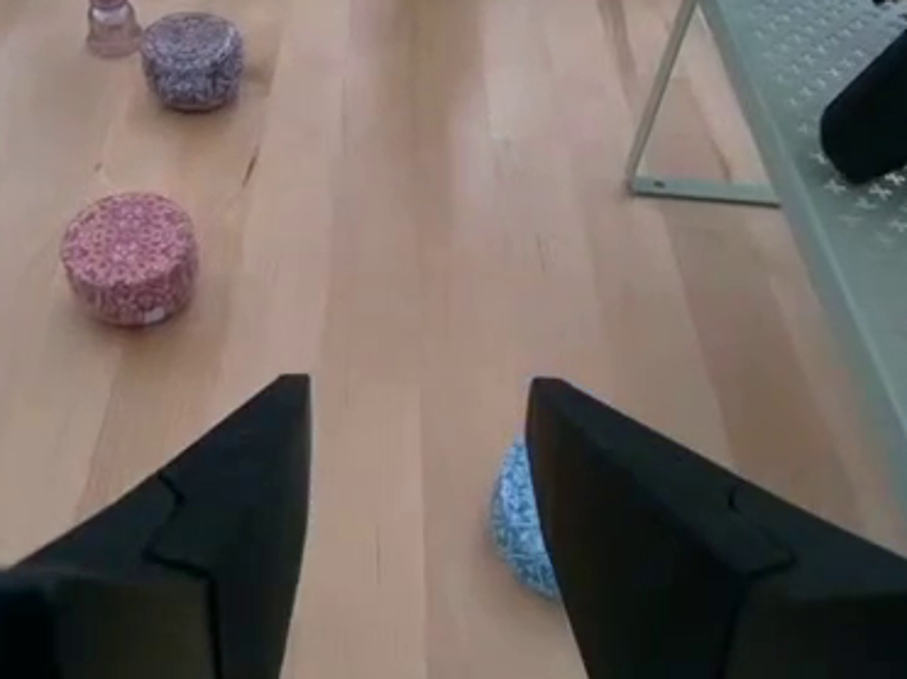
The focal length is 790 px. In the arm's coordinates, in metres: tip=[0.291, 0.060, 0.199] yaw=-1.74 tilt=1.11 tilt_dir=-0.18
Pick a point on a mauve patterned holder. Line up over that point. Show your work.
Mauve patterned holder: at (130, 252)
Where the gripper would land: below the image
Gap right in the image ≈ -0.109 m
Gap up in the image ≈ 0.195 m
Image right, in the arm's axes = (cos(yaw), sin(yaw)) = (cos(-1.74), sin(-1.74)) = (-0.168, -0.986)
Image up, in the arm's axes = (-sin(yaw), cos(yaw)) = (0.986, -0.168)
Move = gap right · image right + gap up · image up = -0.109 · (-0.168, -0.986) + 0.195 · (0.986, -0.168) = (0.211, 0.075) m
Target = tip + move = (0.291, 0.060) + (0.211, 0.075) = (0.502, 0.135) m
Length of the move = √(0.211² + 0.075²) = 0.224 m
Lined up already (within 0.02 m)? 0.224 ≥ 0.02, so no
